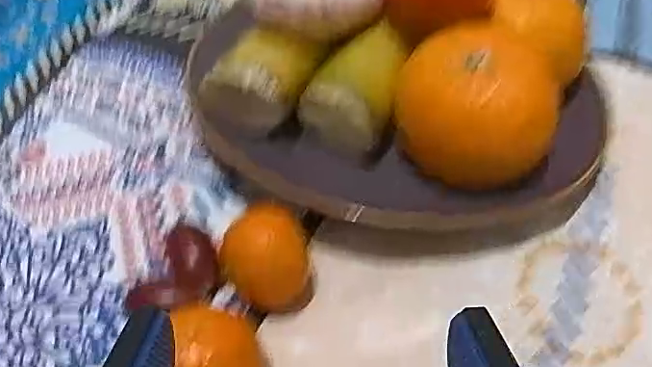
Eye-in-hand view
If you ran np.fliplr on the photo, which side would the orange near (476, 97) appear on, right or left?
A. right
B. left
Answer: B.
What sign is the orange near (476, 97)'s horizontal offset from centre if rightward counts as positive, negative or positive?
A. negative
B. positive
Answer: B.
